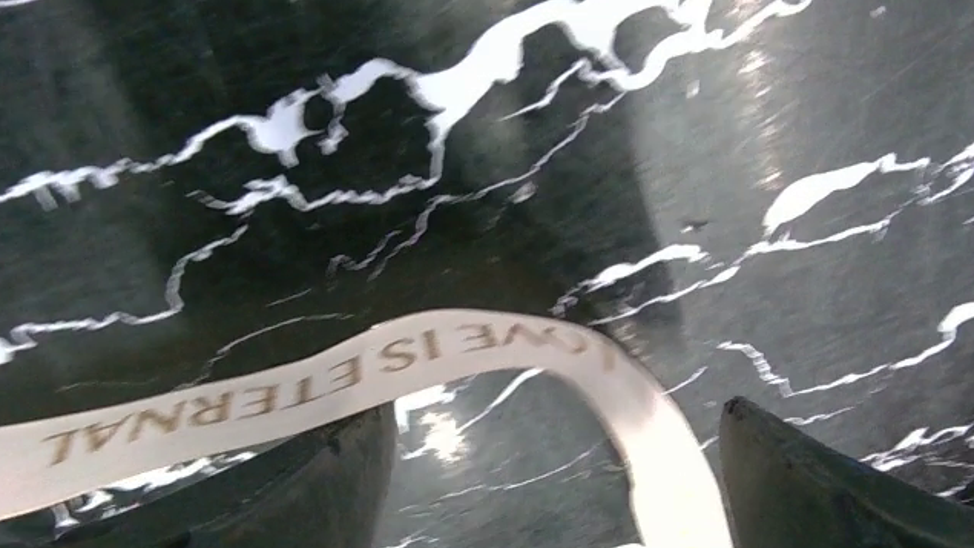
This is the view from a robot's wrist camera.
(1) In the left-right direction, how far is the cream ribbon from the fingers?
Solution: 10.6 cm left.
